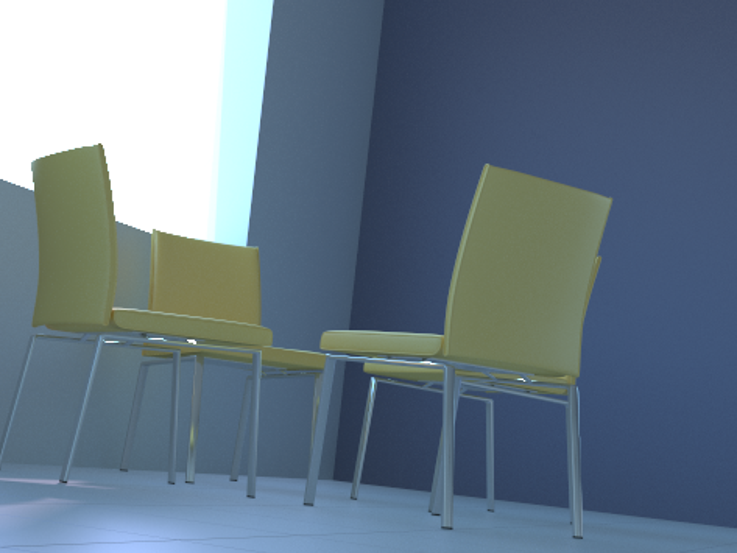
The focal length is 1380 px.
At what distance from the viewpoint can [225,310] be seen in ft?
13.1

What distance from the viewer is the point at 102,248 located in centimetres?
285

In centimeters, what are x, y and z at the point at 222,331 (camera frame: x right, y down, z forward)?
(-32, 12, 298)

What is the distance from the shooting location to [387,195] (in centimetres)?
563

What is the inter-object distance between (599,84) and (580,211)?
268cm

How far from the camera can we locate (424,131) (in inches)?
221

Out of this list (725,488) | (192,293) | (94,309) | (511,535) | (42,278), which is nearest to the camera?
(511,535)

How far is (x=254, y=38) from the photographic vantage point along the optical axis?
4.84 m

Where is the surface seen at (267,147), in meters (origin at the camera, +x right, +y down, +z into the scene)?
(-0.35, -0.45, 4.84)

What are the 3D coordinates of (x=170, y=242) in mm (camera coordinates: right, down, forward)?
(-567, -97, 3956)

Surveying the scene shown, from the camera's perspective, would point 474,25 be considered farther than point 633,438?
Yes

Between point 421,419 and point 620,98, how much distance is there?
1435 millimetres

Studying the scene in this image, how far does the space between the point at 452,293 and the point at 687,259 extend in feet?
8.75

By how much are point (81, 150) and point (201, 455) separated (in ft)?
6.01

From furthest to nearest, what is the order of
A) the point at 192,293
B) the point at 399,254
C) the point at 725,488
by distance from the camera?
the point at 399,254 > the point at 725,488 > the point at 192,293

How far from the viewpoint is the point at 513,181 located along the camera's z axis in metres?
2.69

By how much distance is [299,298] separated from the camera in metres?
5.15

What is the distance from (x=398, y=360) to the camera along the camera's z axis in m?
2.77

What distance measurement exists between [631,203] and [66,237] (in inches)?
111

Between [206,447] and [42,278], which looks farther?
[206,447]

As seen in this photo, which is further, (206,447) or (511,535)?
(206,447)

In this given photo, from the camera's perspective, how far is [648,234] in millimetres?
5220

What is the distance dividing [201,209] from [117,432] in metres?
1.07
